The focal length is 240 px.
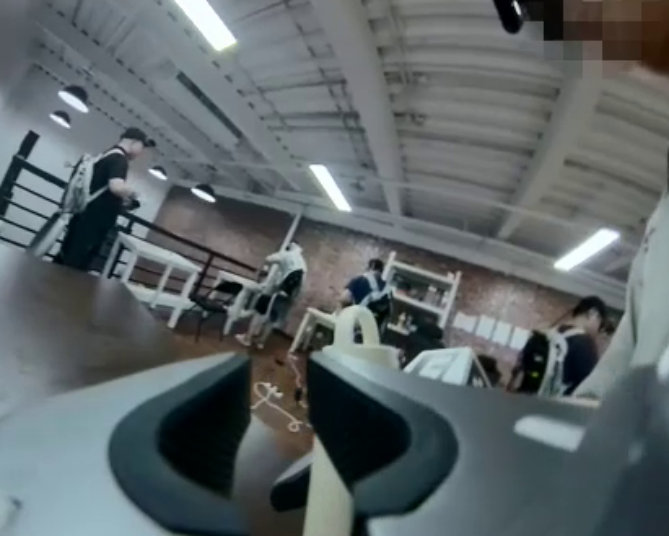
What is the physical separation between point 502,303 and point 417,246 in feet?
5.198

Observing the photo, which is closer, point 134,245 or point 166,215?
point 134,245

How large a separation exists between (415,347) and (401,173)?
2222 millimetres

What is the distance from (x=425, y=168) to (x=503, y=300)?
2.329 metres

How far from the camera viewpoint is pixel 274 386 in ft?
7.580

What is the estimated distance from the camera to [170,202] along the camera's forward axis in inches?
190.59

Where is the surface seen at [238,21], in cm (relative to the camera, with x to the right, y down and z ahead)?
(-72.5, -215.5, 141.5)

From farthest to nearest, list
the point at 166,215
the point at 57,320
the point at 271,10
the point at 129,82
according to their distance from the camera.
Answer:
the point at 166,215, the point at 129,82, the point at 271,10, the point at 57,320

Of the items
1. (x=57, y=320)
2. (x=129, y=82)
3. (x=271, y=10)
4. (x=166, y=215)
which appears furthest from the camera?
(x=166, y=215)

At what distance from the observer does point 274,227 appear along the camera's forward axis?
184.99 inches

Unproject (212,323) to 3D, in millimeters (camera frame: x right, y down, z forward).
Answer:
(-1646, 807, 3096)

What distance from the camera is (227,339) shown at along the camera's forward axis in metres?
2.834

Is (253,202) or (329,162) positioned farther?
(253,202)

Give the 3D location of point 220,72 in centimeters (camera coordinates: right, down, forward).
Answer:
(-120.8, -224.2, 207.7)

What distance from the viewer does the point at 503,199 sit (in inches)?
113.96

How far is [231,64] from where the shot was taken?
1.965 m

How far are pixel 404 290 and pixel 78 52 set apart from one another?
583.5 cm

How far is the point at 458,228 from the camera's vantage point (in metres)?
3.909

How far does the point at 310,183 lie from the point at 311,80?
2276 mm

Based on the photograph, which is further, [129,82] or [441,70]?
[129,82]

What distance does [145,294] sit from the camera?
96.02 inches

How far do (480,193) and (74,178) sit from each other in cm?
412.4

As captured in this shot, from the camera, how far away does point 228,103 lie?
7.761ft
